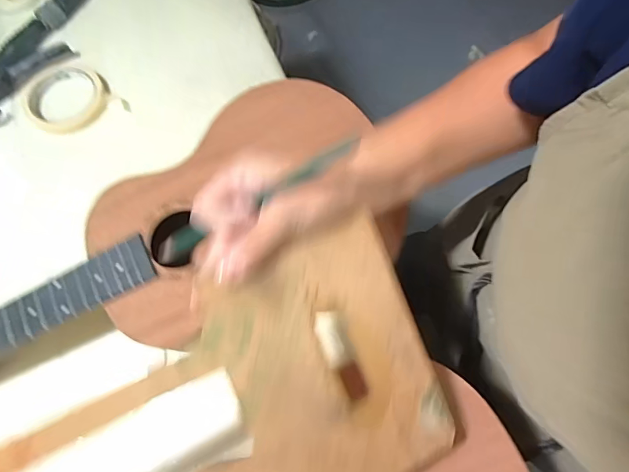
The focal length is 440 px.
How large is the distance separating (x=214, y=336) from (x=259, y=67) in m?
0.415

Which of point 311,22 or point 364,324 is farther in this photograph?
point 311,22

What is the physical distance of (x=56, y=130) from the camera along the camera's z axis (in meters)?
0.536

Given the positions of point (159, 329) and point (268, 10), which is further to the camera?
point (268, 10)

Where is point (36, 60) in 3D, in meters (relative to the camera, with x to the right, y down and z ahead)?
(-0.351, -0.222, 0.557)

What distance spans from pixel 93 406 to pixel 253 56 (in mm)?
464

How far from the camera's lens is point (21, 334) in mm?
393

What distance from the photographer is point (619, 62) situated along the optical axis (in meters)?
0.178

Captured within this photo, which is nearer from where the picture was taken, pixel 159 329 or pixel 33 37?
pixel 159 329

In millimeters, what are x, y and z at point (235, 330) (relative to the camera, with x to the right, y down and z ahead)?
(-48, 58, 274)

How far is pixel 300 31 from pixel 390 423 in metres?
1.530

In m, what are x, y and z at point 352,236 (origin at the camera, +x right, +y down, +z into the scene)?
(0.026, 0.000, 0.293)

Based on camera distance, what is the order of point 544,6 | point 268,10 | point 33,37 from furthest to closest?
point 544,6 → point 268,10 → point 33,37

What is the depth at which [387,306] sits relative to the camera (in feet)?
0.994

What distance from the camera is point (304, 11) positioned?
5.171 feet

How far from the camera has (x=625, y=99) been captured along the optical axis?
177 millimetres

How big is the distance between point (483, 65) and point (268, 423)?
0.973 ft

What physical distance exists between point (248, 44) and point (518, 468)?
0.553 meters

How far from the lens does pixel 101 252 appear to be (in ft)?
1.360

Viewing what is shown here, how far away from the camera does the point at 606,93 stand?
18.5 centimetres

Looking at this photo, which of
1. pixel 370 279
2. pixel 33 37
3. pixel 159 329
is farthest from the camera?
pixel 33 37

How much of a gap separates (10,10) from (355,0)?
1.411m

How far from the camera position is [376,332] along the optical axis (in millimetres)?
299
